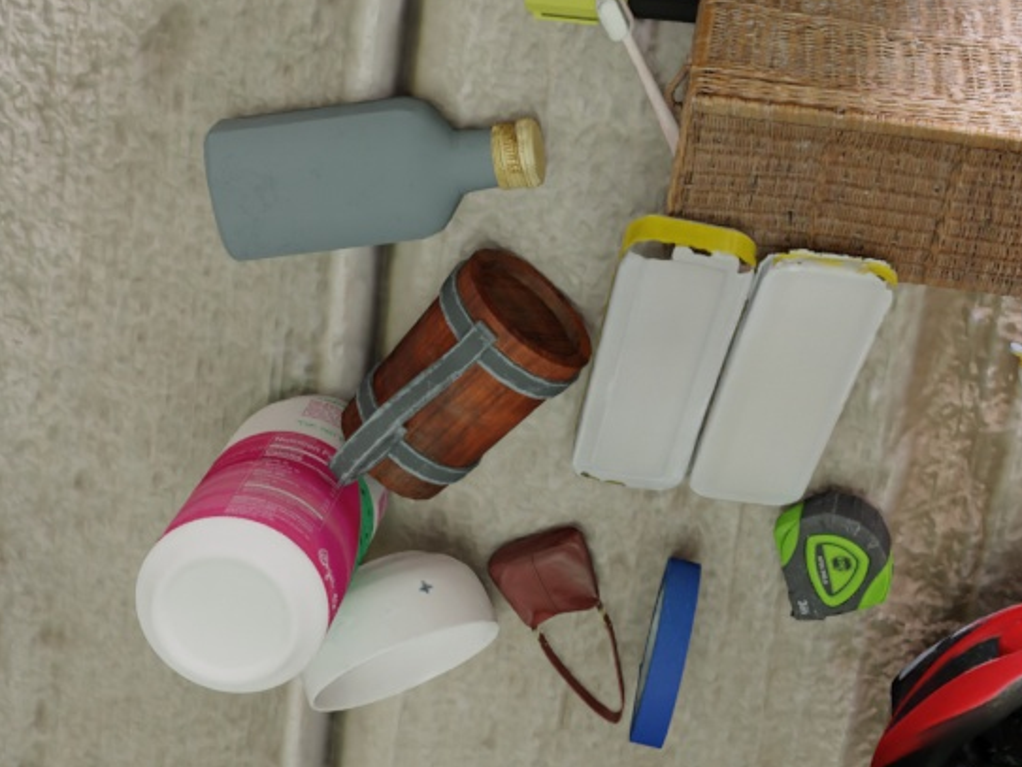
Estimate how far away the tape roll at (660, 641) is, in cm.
89.5
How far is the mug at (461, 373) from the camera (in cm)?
85.3
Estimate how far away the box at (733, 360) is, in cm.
83.5
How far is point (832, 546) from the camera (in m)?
0.890
